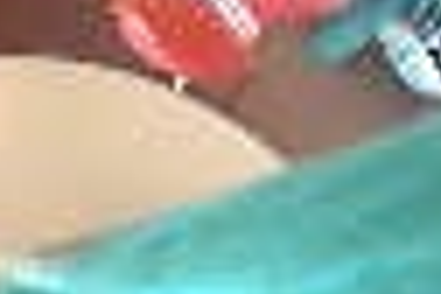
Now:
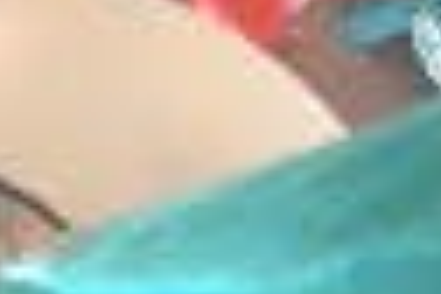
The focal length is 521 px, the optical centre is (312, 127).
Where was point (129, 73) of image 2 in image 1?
[54, 135]
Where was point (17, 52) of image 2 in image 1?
out of view
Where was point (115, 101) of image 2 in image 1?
[43, 161]
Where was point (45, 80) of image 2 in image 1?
out of view
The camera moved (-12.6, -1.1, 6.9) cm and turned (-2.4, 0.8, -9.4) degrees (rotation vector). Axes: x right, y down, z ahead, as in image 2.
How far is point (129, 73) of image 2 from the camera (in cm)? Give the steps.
In image 1: (54, 135)
Lens distortion: too large to triangulate
Depth by eye ≈ 50.6 cm
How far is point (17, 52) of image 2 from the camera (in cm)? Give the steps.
In image 1: out of view, so can't triangulate
Depth by eye ≈ 42.2 cm
